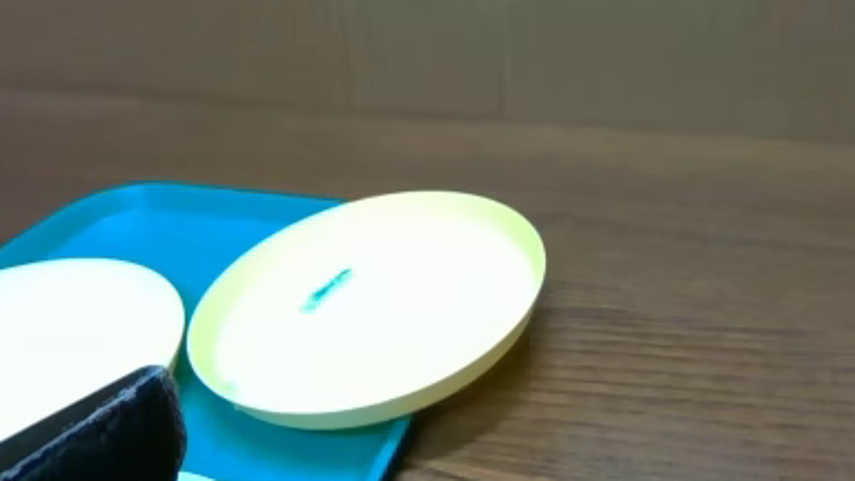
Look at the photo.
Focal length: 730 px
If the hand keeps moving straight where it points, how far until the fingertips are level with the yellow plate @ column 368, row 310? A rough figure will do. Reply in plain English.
To be level with the yellow plate @ column 368, row 310, the gripper must still advance 25cm.
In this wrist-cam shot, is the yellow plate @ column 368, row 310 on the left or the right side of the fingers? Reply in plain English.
With the gripper as reference, the yellow plate @ column 368, row 310 sits to the left.
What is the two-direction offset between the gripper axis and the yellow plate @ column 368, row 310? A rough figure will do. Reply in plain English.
The alignment correction needed for the yellow plate @ column 368, row 310 in gripper coordinates is 9cm left and 18cm down.
